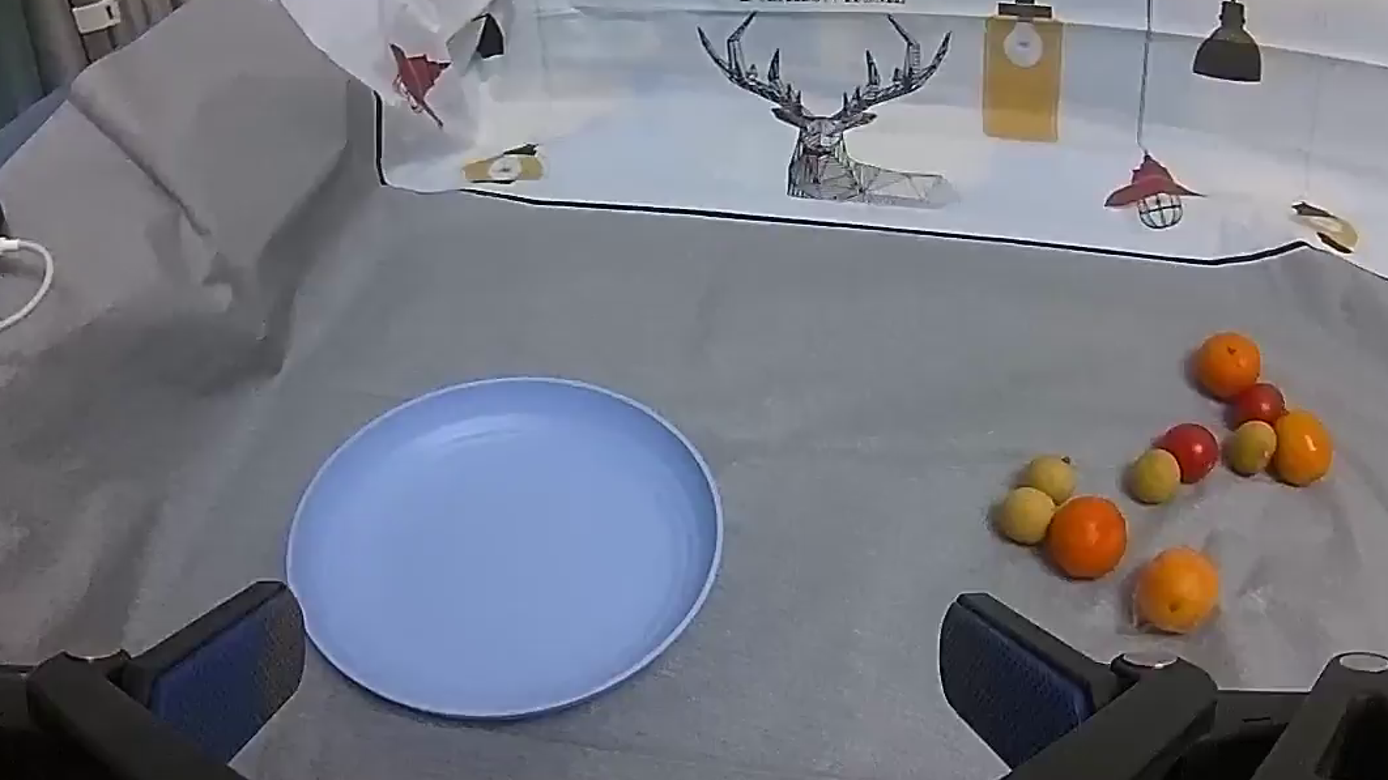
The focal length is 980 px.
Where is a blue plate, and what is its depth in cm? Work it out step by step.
Pixel: (505, 548)
Edge pixels: (288, 548), (720, 548)
Size in the image = 720 - 288 = 432 px
Actual size ≈ 19.5 cm
Depth = focal length * actual size / size in the image = 980 * 19.5 / 432 = 44.2 cm
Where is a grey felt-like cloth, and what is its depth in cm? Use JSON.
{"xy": [84, 477], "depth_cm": 41.4}
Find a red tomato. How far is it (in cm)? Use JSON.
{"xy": [1188, 440], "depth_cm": 43.9}
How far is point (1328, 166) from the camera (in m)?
0.609
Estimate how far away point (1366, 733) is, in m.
0.070
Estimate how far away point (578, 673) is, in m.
0.389
